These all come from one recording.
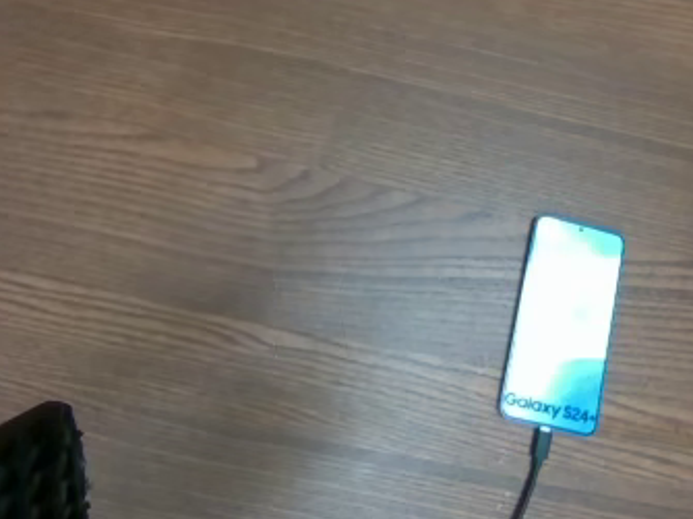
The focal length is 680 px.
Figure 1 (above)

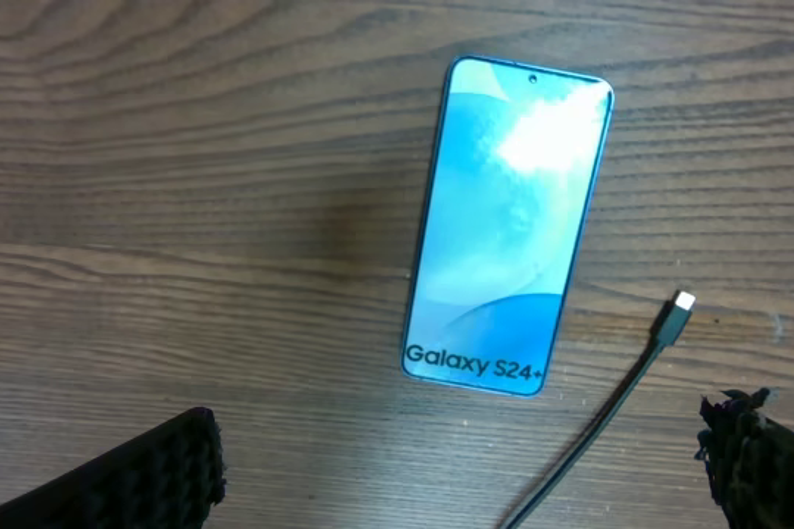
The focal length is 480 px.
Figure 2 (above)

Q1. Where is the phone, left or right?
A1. right

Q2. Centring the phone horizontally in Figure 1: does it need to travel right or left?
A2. left

